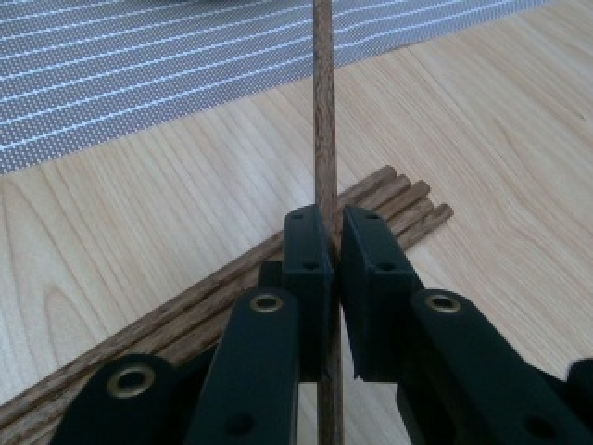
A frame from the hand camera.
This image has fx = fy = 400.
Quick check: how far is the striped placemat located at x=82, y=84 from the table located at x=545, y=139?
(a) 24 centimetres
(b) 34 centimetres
a
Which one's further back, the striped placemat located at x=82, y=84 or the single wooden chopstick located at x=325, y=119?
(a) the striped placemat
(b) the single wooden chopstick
a
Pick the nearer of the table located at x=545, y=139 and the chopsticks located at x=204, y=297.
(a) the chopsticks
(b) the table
a
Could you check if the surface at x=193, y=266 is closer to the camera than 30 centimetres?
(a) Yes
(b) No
a
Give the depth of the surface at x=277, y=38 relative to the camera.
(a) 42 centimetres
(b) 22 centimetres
b
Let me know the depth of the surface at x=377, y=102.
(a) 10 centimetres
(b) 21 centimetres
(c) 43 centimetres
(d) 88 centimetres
b
